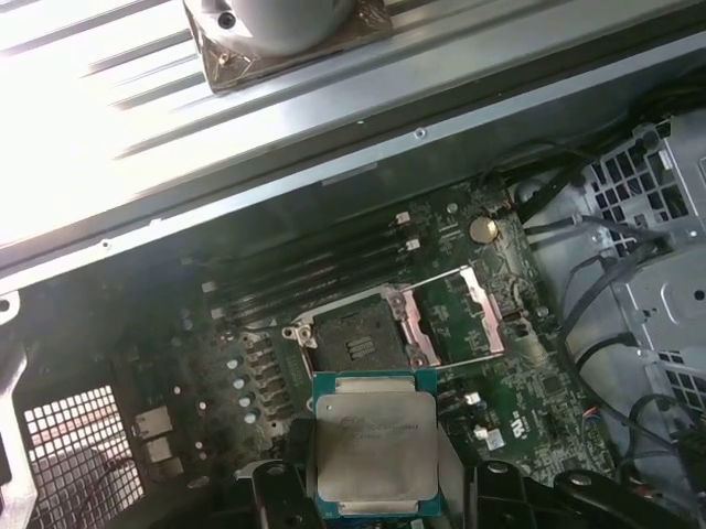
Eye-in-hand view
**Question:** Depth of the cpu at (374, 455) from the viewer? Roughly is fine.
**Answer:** Roughly 6 inches from the viewpoint.

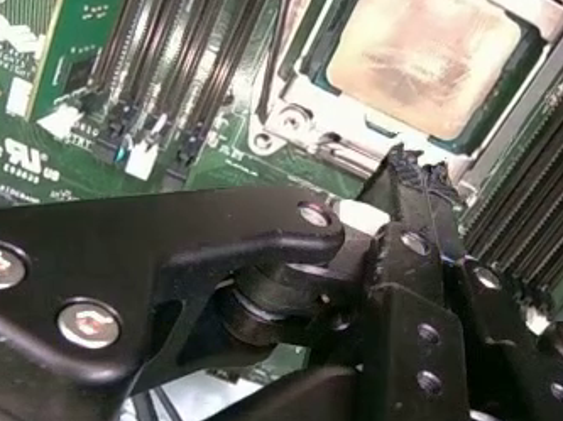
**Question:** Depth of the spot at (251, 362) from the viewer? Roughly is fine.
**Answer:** Roughly 4 inches from the viewpoint.

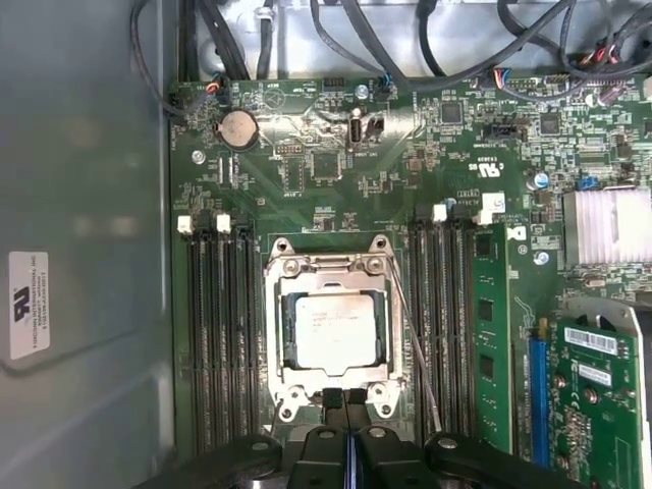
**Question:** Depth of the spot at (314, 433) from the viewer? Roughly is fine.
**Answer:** Roughly 4 inches from the viewpoint.

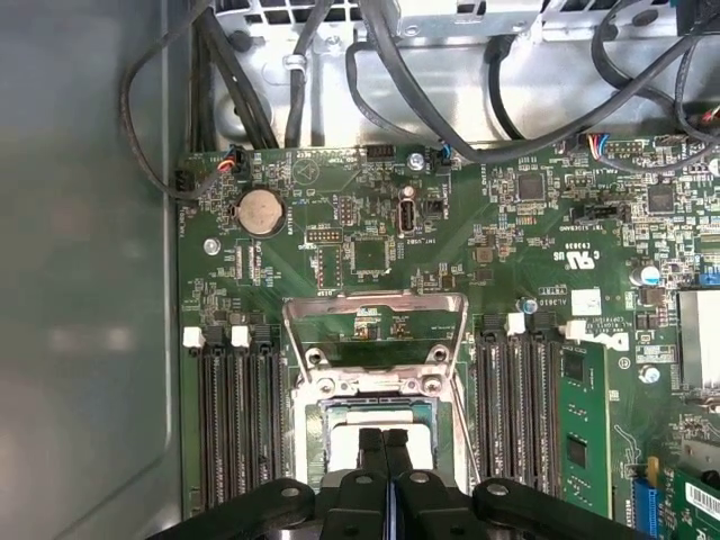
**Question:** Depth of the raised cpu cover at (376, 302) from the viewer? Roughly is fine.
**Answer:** Roughly 8 inches from the viewpoint.

